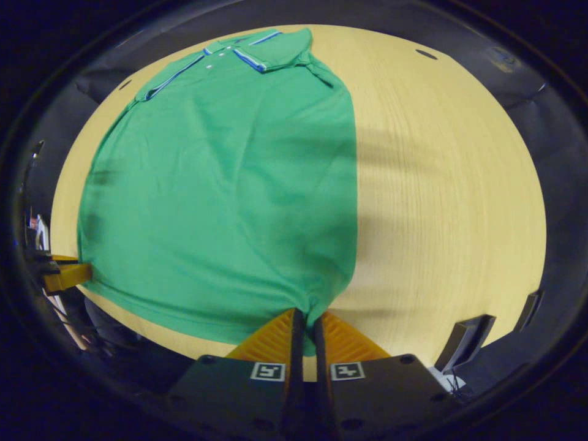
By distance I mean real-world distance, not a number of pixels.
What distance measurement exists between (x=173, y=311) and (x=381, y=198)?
208 millimetres

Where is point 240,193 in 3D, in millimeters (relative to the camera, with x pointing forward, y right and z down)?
(141, -40, -22)

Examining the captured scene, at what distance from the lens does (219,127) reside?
6.03 inches

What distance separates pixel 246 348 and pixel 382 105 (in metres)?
0.247

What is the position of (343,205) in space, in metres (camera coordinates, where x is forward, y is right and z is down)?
(0.135, 0.034, -0.012)

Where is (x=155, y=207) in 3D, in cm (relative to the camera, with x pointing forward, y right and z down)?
(15.0, -12.9, -1.5)

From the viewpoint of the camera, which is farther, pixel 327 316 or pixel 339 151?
pixel 339 151

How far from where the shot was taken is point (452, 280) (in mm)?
118

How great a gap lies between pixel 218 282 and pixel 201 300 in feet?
0.090

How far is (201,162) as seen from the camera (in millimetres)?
149

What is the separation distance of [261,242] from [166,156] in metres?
0.138

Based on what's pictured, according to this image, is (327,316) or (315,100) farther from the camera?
(315,100)

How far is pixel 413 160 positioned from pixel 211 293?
0.679ft

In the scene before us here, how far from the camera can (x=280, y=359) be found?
73mm

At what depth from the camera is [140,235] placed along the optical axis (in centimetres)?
14.9

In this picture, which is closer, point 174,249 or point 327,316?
point 327,316

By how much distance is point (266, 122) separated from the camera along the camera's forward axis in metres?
0.150

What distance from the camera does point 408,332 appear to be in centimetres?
11.5

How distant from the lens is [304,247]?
13.2cm

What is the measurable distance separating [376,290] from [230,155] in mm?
162

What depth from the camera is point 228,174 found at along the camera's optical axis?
0.144m
